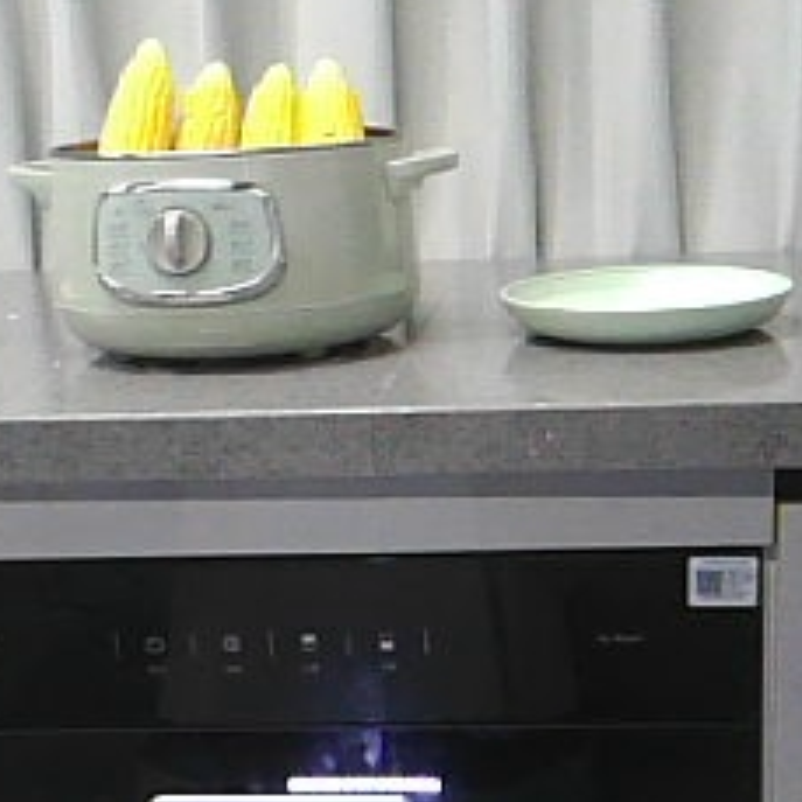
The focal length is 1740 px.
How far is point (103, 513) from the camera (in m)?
1.017
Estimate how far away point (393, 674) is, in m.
1.037
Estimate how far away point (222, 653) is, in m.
1.041
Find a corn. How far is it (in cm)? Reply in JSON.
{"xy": [215, 103], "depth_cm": 121.7}
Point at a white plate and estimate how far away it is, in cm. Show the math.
Location: (628, 313)
Opposite edges: (506, 302), (782, 302)
Size in the image = 782 − 506 = 276 px
Real size ≈ 17.7 cm
Distance from the camera = focal length × real size / size in the image = 1740 × 17.7 / 276 = 111.6 cm
